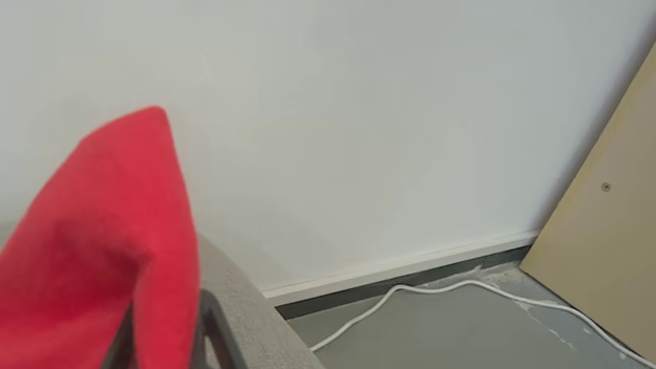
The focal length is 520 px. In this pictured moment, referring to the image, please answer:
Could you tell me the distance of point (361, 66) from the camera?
655mm

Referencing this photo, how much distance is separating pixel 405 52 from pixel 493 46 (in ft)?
0.48

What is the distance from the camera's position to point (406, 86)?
716 mm

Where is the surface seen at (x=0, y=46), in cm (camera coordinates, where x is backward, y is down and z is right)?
(-39.7, -12.1, -27.0)

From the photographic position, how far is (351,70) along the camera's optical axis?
0.65 m

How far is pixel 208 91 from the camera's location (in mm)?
547

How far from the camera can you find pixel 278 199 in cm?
69.1

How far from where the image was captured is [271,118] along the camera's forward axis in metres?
0.62

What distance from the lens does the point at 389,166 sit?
781mm

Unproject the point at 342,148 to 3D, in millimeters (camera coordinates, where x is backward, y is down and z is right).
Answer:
(-711, -45, 16)

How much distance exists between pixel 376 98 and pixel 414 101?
0.07 meters

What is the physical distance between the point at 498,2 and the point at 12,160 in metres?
0.60

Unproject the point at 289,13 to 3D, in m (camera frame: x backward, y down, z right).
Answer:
(-0.558, -0.174, -0.042)

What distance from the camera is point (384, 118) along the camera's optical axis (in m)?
0.73

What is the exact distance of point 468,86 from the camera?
789mm
